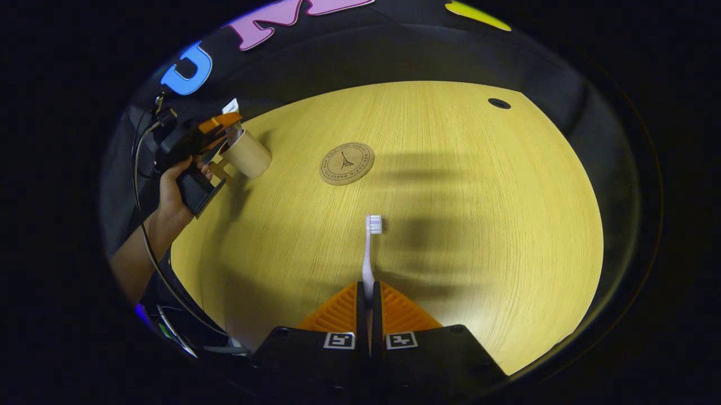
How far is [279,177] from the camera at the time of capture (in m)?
0.32

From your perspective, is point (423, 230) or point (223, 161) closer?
point (423, 230)

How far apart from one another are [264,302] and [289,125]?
0.47m

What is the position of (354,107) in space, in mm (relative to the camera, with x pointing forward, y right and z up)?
(369, -14, 251)

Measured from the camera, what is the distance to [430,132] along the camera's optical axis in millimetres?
262

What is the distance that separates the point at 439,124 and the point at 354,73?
30.5cm

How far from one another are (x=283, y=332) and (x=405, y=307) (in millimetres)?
77

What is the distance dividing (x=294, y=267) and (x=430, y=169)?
0.24 m

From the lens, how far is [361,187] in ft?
0.82

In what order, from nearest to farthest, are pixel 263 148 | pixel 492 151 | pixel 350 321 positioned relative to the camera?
pixel 350 321, pixel 492 151, pixel 263 148

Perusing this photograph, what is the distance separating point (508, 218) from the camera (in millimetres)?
164

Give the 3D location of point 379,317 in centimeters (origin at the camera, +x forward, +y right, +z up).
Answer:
(8.8, 1.2, -7.8)

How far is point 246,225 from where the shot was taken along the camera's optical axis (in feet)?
0.96

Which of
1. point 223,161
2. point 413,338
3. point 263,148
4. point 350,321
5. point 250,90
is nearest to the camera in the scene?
point 413,338

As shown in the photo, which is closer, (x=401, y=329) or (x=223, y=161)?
(x=401, y=329)

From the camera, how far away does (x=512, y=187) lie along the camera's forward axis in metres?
0.18

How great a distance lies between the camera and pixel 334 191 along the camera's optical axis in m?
0.26

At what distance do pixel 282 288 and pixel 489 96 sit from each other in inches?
23.46

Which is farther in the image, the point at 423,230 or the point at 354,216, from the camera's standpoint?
the point at 354,216

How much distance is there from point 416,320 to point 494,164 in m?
0.24

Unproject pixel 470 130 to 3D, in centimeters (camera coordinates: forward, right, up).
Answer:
(24.1, 18.4, 13.9)

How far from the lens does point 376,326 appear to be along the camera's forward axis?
78 mm

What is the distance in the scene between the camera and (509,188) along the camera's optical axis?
0.586 feet
